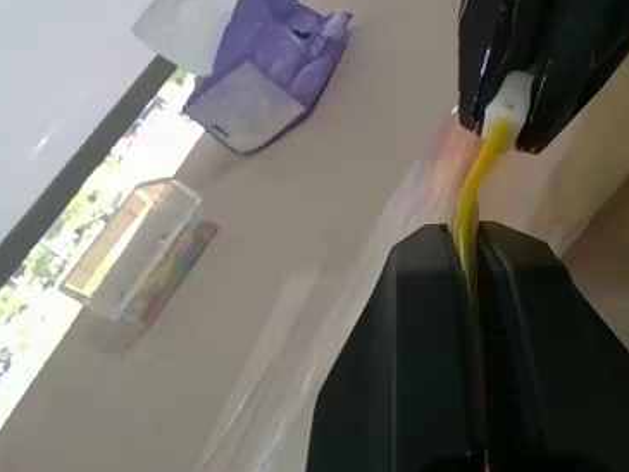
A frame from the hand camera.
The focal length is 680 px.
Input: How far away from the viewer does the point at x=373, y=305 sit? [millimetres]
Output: 76 mm
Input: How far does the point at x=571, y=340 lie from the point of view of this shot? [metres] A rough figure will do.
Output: 0.07 m
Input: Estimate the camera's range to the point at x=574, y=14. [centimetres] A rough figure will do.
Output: 10 cm
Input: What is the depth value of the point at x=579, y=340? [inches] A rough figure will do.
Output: 3 in
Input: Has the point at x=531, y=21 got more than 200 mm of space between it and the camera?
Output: no
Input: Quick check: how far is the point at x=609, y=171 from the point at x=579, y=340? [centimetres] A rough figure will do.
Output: 12 cm
